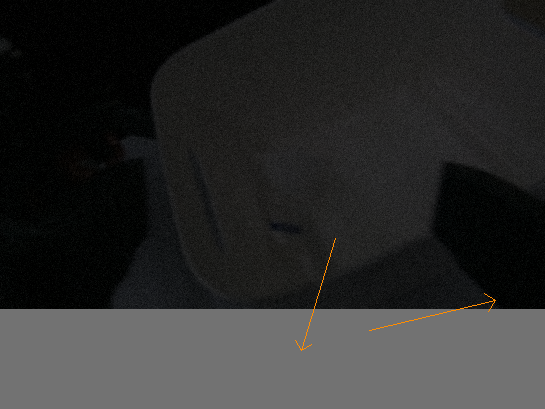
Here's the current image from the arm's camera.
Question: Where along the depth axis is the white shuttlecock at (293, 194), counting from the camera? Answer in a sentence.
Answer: The camera is 0.299 m from the white shuttlecock at (293, 194).

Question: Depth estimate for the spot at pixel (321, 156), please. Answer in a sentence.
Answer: I'd estimate 0.317 m.

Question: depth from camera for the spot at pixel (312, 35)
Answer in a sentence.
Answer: The camera is 0.256 m from the spot at pixel (312, 35).

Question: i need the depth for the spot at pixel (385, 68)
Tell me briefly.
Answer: About 0.311 m.

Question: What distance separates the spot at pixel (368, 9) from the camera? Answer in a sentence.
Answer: I'd estimate 0.260 m.

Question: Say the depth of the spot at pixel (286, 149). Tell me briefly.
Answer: Depth: 0.325 m.

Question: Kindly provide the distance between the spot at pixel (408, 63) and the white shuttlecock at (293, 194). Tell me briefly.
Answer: Roughly 0.169 m in a straight line.

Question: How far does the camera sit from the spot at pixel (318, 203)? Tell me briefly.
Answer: Around 0.292 m.

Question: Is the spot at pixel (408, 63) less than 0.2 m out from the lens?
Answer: no

